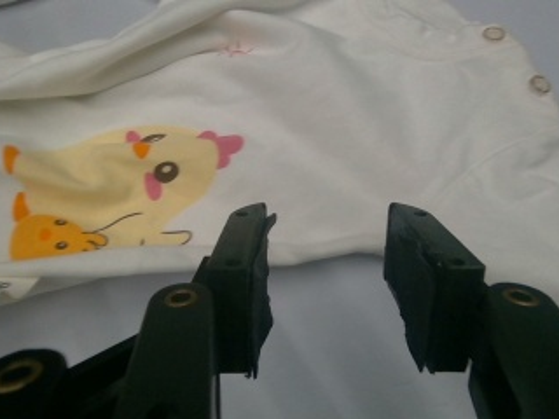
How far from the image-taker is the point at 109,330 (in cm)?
16.0

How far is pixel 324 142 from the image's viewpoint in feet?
0.649

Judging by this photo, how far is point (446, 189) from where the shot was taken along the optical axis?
0.619 ft

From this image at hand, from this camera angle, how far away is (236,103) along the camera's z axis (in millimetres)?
215

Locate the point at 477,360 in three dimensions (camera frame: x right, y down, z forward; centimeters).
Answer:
(3.5, 2.7, 6.6)

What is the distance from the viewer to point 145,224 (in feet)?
0.586

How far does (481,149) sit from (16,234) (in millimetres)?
226

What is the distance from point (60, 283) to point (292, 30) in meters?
0.186

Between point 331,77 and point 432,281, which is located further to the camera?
point 331,77

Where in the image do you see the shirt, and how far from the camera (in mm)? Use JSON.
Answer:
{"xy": [345, 114], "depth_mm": 203}

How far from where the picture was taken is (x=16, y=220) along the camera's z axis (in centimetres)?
16.4

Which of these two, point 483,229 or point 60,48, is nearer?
point 483,229

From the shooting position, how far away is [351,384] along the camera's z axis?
14.9 cm

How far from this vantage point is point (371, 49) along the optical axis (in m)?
0.238

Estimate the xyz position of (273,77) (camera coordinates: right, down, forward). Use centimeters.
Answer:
(-0.3, -7.6, 21.9)

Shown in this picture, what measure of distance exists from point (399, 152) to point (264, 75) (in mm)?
89

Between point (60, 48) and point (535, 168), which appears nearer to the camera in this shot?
point (535, 168)

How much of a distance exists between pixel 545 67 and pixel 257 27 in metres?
0.183
